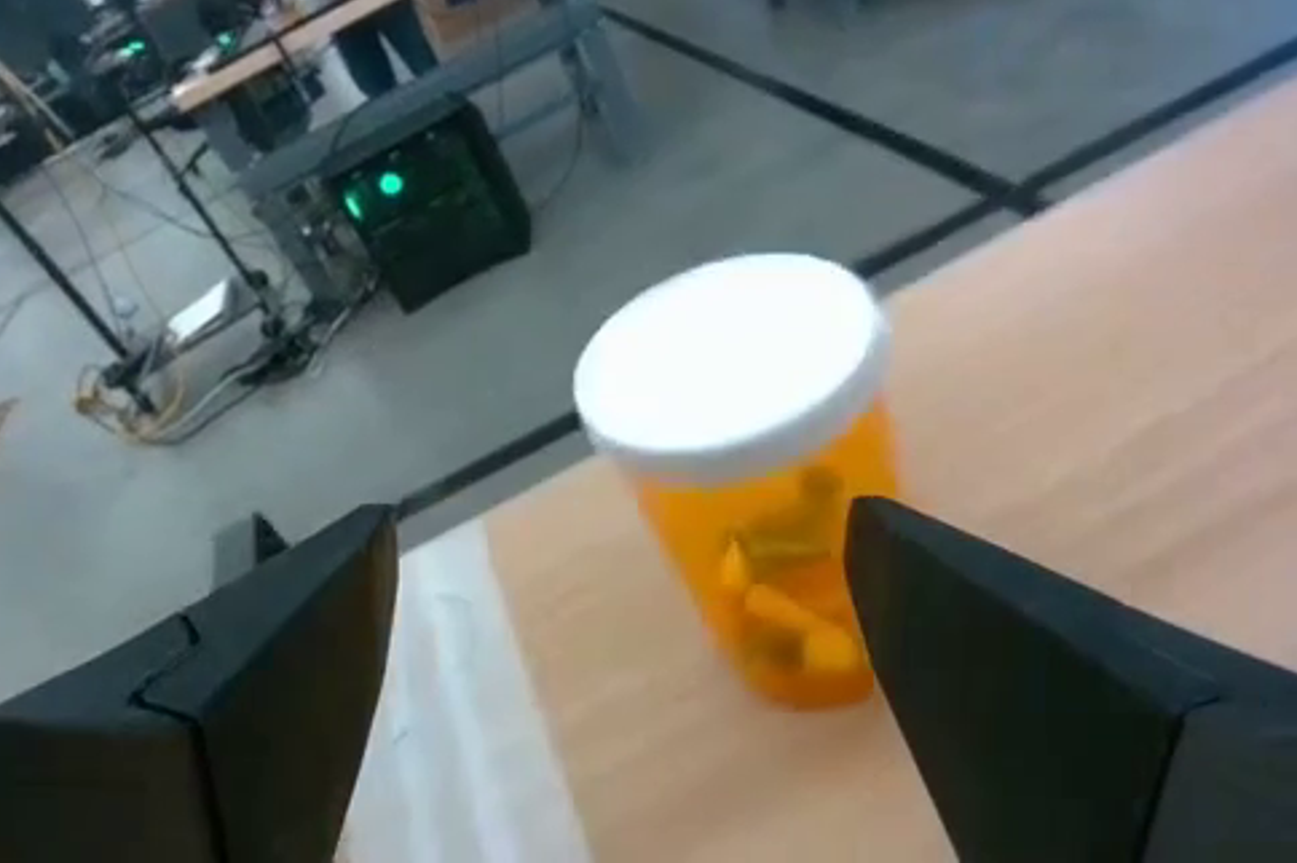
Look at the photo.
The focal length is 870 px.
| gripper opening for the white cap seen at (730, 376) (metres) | 0.05 |
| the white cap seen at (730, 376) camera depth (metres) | 0.13 |
